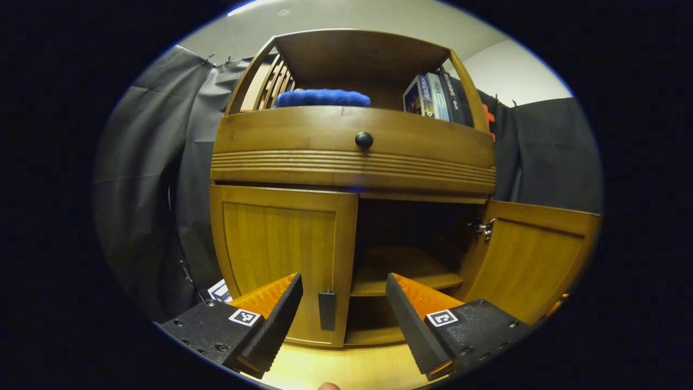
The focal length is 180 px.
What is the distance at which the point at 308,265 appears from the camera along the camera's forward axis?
0.259 metres

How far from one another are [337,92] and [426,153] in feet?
0.658

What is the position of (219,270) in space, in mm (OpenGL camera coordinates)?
(-581, -378, -569)

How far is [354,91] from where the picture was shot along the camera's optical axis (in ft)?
1.898

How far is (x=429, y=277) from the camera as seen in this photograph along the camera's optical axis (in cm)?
31.7

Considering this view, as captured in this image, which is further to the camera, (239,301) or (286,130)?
(286,130)

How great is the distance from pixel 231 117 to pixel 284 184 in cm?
18.4

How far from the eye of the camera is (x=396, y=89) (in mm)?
559

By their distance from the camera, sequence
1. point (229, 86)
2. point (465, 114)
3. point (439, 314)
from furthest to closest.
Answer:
1. point (229, 86)
2. point (465, 114)
3. point (439, 314)

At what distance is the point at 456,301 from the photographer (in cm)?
7.9

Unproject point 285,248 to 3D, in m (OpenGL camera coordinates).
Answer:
(-0.098, -0.093, -0.255)

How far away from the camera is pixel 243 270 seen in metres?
0.262

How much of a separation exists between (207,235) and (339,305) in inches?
24.14

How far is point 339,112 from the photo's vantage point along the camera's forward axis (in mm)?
226

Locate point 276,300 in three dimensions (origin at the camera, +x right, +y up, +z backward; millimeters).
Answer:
(-48, -81, -93)

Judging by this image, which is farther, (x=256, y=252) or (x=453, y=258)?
(x=453, y=258)

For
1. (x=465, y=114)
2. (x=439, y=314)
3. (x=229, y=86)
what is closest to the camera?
(x=439, y=314)

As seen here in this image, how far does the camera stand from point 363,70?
0.493m

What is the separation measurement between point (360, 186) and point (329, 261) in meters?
0.144

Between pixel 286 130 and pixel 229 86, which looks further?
pixel 229 86

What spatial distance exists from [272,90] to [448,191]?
58.8cm

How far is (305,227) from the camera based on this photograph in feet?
0.821

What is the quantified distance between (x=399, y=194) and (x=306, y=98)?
24.9 cm
